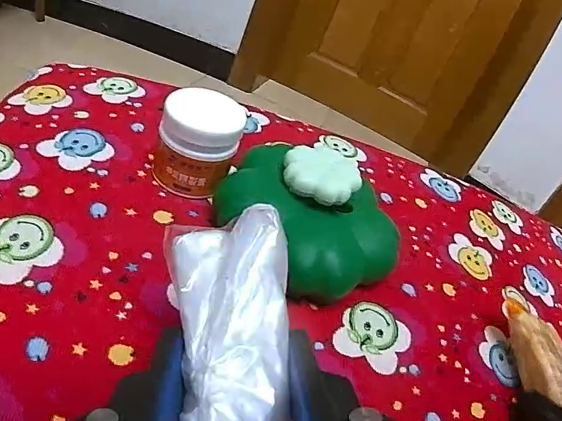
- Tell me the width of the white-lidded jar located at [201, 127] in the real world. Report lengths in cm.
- 3.7 cm.
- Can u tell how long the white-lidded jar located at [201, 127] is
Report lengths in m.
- 0.055 m.
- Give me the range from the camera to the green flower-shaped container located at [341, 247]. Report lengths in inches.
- 7.2 in.
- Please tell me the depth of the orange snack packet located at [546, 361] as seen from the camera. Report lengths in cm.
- 15.9 cm.
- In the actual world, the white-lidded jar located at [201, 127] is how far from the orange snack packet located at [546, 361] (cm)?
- 20.2 cm.
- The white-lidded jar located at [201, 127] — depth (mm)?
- 184 mm.
